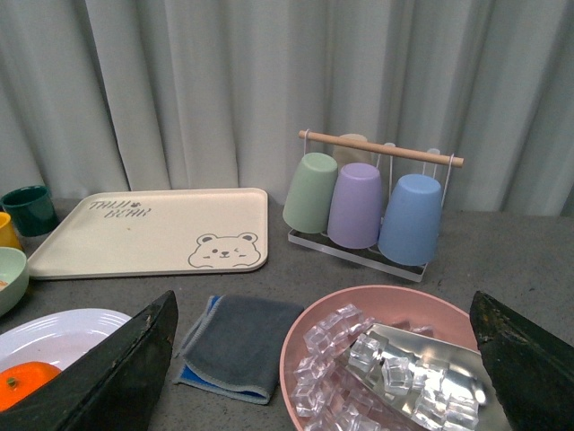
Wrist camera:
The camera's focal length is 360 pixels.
Let me know the depth of the spot at (312, 73). Measure in centimeters. Roughly is fine.
The depth is 62 cm.
Let me know the depth of the spot at (20, 275). Measure in centimeters. Roughly is fine.
The depth is 47 cm.
Let me know the depth of the spot at (448, 404). Measure in centimeters. Roughly is fine.
The depth is 28 cm.
Let me know the depth of the spot at (175, 353). Measure in centimeters. Roughly is fine.
The depth is 42 cm.
